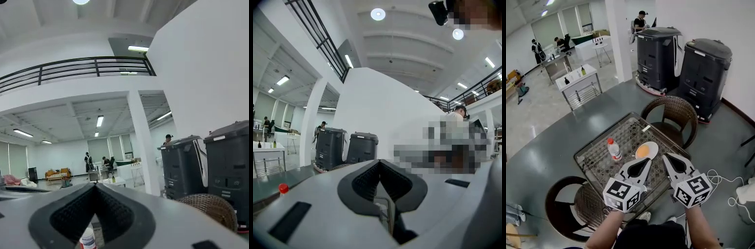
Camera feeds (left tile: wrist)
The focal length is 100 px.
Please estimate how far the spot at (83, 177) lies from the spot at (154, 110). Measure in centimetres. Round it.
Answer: roughly 488 centimetres
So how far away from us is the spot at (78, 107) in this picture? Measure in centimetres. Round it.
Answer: roughly 287 centimetres
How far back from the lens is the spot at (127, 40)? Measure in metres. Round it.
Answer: roughly 3.73 metres
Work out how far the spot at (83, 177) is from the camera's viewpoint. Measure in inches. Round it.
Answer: roughly 191 inches
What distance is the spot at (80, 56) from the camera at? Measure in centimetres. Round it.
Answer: roughly 254 centimetres
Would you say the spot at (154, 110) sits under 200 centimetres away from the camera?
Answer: no
